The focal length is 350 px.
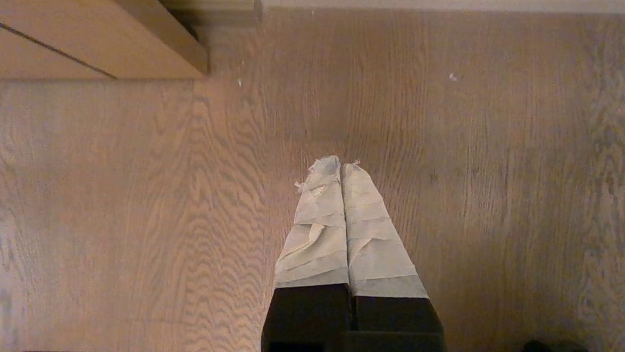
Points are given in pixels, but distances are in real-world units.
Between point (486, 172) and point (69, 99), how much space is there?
0.705 meters

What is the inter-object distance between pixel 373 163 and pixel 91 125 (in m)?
0.479

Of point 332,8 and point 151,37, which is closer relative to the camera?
point 151,37

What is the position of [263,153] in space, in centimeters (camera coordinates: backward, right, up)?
(-56.9, -8.2, 3.7)

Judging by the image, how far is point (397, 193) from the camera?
1.849ft

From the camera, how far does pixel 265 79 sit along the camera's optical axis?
22.42 inches

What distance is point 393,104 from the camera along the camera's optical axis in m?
0.564

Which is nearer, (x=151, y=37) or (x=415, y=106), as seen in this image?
(x=151, y=37)

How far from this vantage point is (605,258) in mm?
554

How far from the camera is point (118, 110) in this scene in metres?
0.573

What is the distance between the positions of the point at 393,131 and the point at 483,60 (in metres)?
0.181

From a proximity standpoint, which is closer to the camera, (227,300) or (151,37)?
(151,37)

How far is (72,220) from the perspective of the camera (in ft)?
1.899

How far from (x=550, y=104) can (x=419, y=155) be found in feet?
0.725

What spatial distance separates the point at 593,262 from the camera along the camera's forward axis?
55.5 centimetres

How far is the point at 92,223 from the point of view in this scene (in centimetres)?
57.8

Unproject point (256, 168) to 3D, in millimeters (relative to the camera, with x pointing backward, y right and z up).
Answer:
(-569, -93, 12)

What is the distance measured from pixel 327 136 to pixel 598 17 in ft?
1.517

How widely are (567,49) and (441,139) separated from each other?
0.243m

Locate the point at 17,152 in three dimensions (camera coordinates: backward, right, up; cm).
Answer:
(-57.9, -51.0, 4.1)

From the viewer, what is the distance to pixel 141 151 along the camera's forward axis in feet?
1.881
